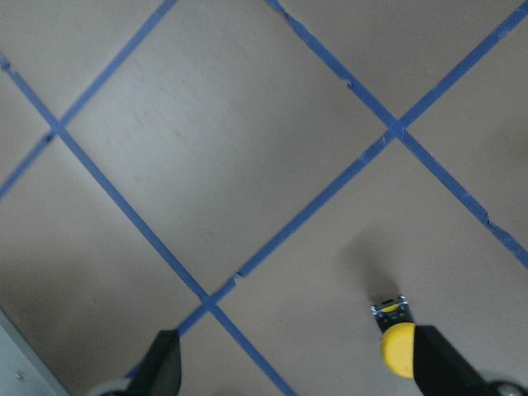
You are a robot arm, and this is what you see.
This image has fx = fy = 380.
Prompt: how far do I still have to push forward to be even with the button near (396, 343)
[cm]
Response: Approx. 13.1 cm.

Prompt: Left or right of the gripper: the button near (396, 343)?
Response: Right, that's it.

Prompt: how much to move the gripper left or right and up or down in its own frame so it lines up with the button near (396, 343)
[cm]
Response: Shift 8.9 cm right and 7.0 cm down.

